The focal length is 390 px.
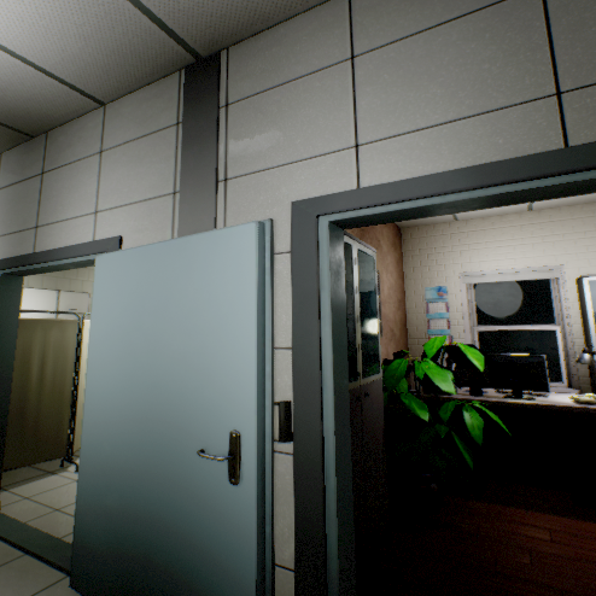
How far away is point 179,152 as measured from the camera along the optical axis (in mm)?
2430

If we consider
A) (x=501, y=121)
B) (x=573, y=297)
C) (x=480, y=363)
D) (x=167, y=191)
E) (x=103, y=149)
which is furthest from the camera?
(x=573, y=297)

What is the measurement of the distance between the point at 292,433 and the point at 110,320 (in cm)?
137

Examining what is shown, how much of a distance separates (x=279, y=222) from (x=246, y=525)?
4.62 ft

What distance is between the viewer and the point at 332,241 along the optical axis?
1925 mm

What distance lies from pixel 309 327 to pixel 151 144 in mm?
1764

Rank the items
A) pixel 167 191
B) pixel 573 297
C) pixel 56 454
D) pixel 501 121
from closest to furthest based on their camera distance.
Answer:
pixel 501 121
pixel 167 191
pixel 56 454
pixel 573 297

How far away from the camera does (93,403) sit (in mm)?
2456

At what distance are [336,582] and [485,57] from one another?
2.33 metres

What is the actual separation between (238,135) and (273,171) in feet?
1.22

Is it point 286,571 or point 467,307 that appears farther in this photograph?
point 467,307

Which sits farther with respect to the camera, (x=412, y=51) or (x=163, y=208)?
(x=163, y=208)

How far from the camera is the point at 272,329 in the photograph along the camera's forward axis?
1824mm

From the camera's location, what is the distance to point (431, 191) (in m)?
1.65

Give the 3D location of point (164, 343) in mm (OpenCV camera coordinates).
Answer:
(-739, 239, 2128)

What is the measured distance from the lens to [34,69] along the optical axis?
7.89 ft

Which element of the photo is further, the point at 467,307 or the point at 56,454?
the point at 467,307

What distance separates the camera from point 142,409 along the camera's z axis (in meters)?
2.18

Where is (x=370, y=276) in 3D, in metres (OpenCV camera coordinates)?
(0.59, -0.19, 3.19)

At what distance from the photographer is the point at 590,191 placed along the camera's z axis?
5.09ft

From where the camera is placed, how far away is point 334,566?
1781 mm

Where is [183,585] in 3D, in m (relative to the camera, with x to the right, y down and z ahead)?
(-0.54, 1.33, 1.92)

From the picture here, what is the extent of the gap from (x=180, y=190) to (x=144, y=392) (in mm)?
1232
